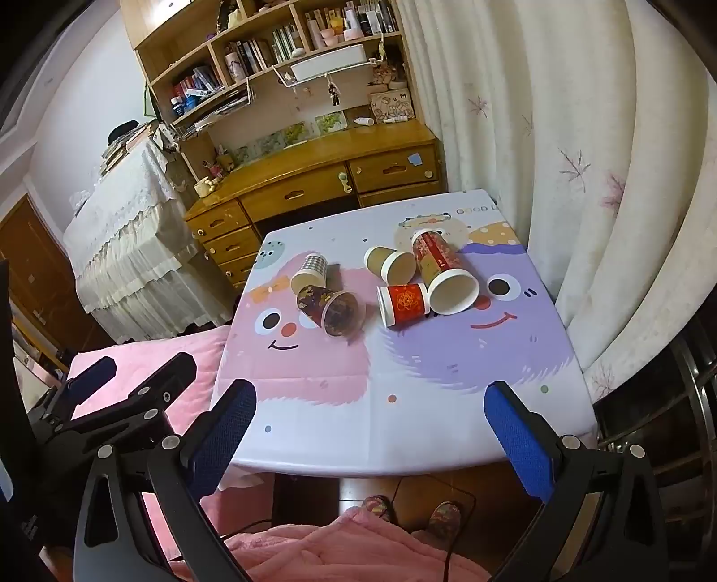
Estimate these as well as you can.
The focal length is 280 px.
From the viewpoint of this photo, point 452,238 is 79.1 cm away.
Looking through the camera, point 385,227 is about 90.5 cm away.
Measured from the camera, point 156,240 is 143.3 cm away.
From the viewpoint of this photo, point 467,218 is 84.3 cm away.
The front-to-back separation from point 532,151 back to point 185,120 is 70.2 cm.
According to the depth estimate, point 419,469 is 43.5 cm from the camera.
